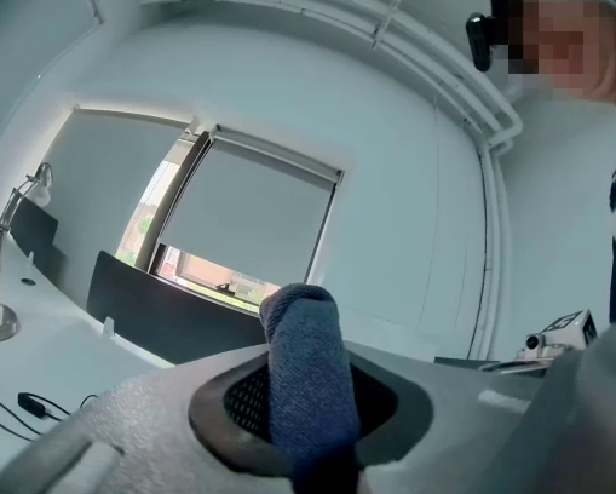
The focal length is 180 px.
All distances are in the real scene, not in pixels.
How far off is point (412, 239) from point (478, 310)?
743 millimetres

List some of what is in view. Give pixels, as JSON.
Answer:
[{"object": "cloth", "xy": [306, 368]}]

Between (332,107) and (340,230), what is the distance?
688mm

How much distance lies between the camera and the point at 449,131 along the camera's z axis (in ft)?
3.487

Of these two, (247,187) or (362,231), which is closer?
(362,231)

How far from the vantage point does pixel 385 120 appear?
35.46 inches

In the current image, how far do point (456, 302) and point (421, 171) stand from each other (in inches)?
30.20

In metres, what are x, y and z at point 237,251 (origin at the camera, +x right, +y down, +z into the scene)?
(-0.316, 0.018, 0.794)

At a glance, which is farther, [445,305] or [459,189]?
[459,189]

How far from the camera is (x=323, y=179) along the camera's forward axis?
3.071 ft

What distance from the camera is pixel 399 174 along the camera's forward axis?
847 millimetres

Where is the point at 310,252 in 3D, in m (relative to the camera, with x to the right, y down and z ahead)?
(0.011, 0.026, 0.863)

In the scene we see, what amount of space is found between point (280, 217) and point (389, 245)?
1.695 ft

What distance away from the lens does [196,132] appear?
34.19 inches

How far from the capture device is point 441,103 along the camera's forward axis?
1.081 metres

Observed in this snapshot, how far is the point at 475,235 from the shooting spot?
938 millimetres

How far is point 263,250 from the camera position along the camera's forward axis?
2.685 feet

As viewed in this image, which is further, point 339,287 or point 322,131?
point 322,131
